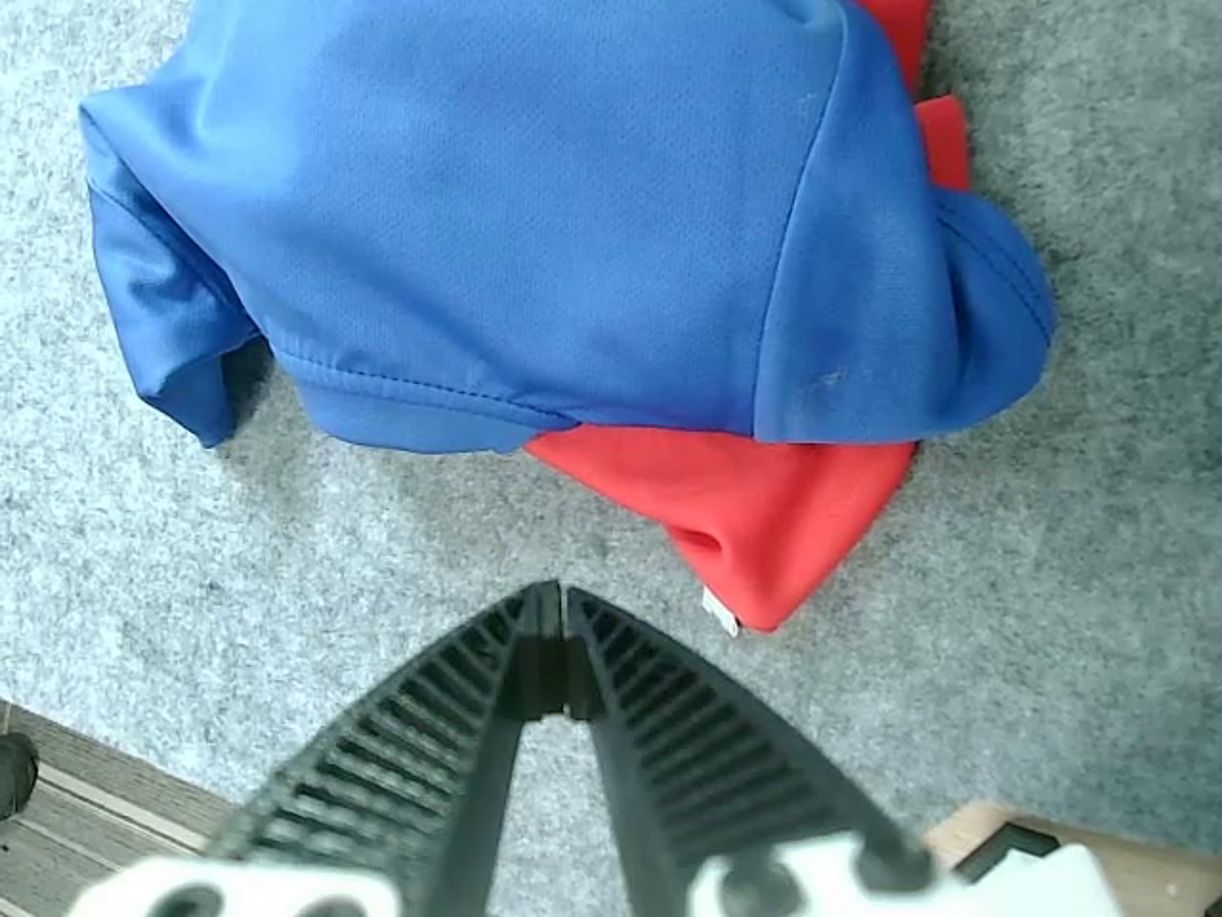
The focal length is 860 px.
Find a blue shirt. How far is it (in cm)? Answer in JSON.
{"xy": [556, 213], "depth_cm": 19.8}
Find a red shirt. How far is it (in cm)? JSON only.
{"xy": [764, 509], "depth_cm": 23.5}
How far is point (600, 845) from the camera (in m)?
0.282
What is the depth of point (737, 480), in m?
0.237
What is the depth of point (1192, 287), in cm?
22.5
